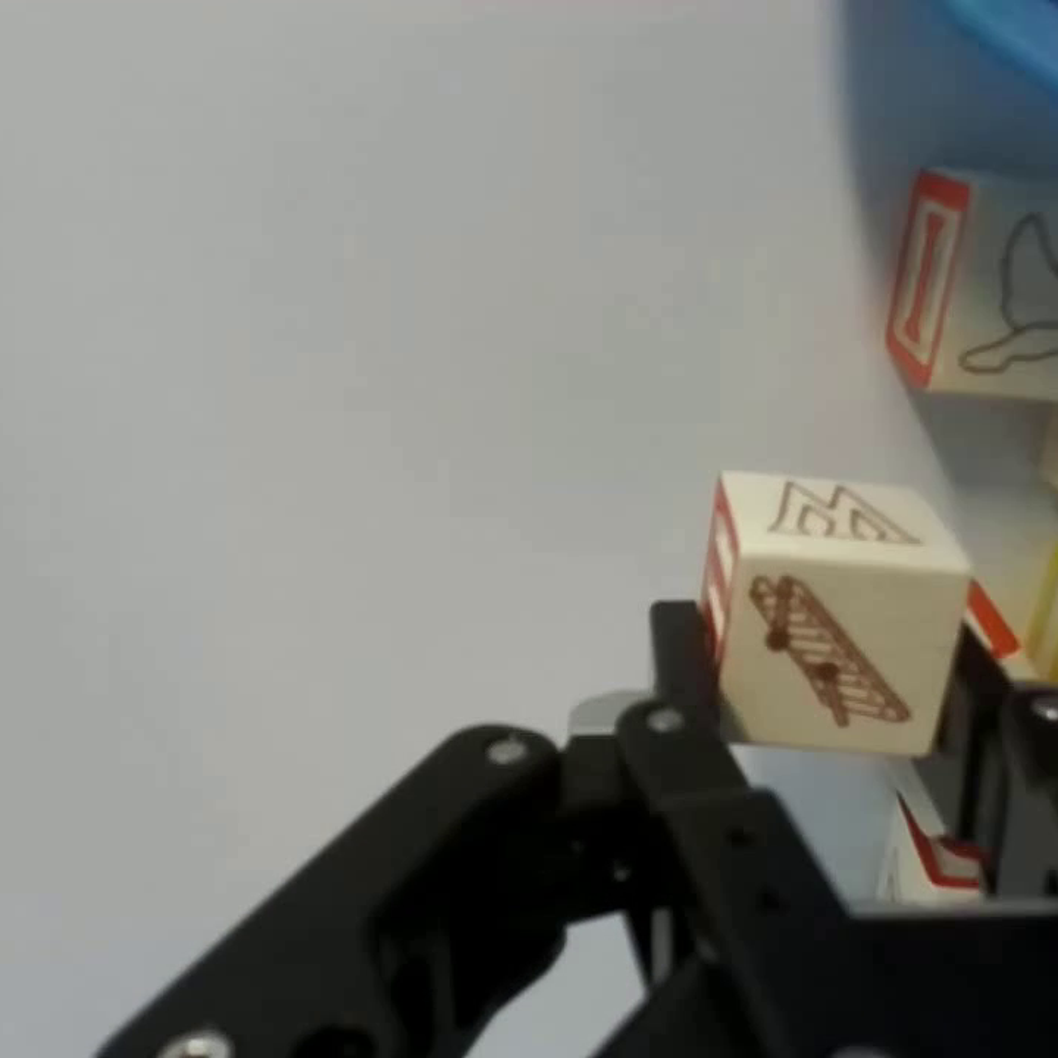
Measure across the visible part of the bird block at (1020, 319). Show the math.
True size ≈ 2.9 cm
Edge pixels: (1004, 397), (1048, 191)
Size in pixels = √((1048 - 1004)² + (397 - 191)²) = 211 px
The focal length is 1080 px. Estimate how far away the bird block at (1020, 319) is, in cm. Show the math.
Distance = focal length × true size / size in pixels = 1080 × 2.9 / 211 = 14.8 cm
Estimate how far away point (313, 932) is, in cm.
9.1
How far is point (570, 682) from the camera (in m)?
0.21
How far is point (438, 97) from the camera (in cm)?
16.8
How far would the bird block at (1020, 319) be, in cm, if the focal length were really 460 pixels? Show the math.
Distance = focal length × true size / size in pixels = 460 × 2.9 / 211 = 6.3 cm
